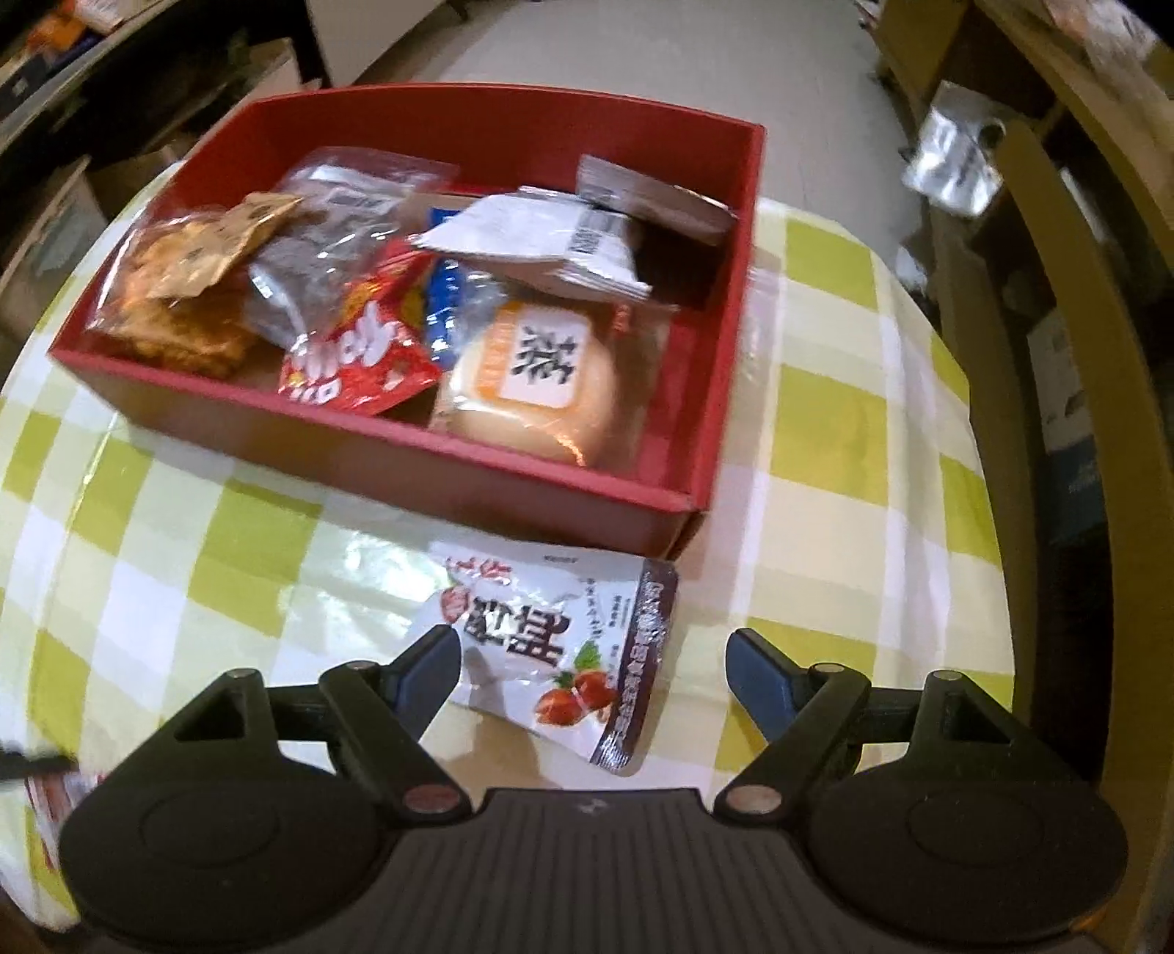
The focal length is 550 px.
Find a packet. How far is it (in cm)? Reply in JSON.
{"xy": [564, 630], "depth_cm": 16.8}
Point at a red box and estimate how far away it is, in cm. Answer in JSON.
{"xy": [507, 137], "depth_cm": 21.8}
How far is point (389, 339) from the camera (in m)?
0.19
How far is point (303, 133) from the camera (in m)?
0.22
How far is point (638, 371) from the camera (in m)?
0.21
